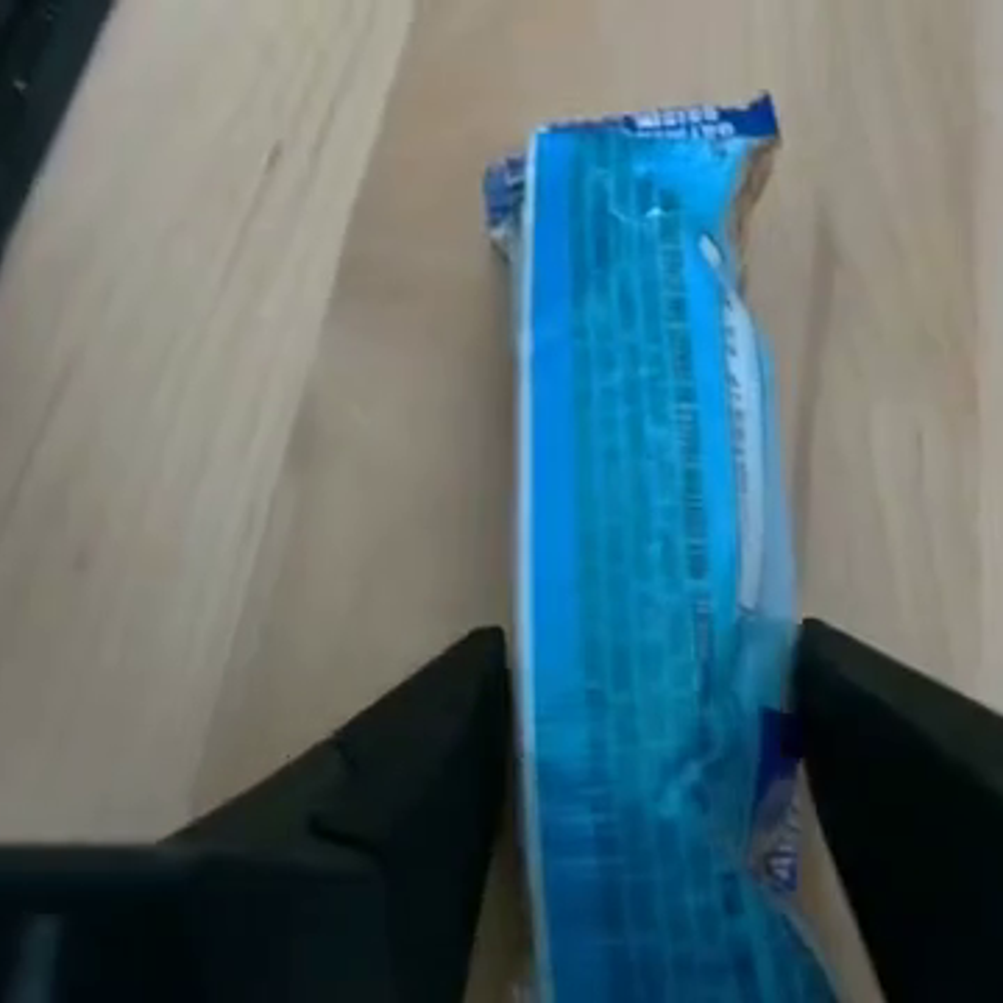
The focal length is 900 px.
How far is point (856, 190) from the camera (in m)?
0.13
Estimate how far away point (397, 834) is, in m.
0.06
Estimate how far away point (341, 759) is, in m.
0.07
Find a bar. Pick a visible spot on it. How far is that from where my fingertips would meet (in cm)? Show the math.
Where the fingertips would meet: at (650, 658), depth ≈ 10.9 cm
Bar: at (647, 419), depth ≈ 8.6 cm
Ahead = object depth - fingertip depth = 8.6 - 10.9 = -2.3 cm
Right of the fingertips ≈ -0.2 cm
Down from the fingertips ≈ -2.7 cm
Distance = sqrt(ahead^2 + right^2 + down^2) = sqrt((-2.3)^2 + (-0.2)^2 + (-2.7)^2) = 3.6 cm
